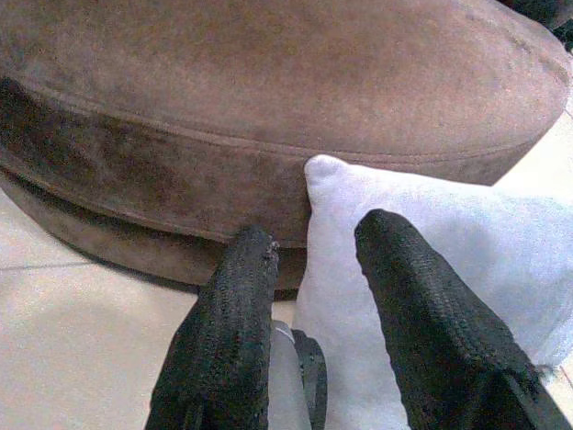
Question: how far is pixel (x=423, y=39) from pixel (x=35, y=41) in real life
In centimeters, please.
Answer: 28.9 cm

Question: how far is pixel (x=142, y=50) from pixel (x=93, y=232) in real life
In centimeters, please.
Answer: 26.1 cm

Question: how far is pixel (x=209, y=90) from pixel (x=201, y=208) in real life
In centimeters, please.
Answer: 10.9 cm

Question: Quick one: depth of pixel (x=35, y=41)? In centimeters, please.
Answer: 24.2 cm

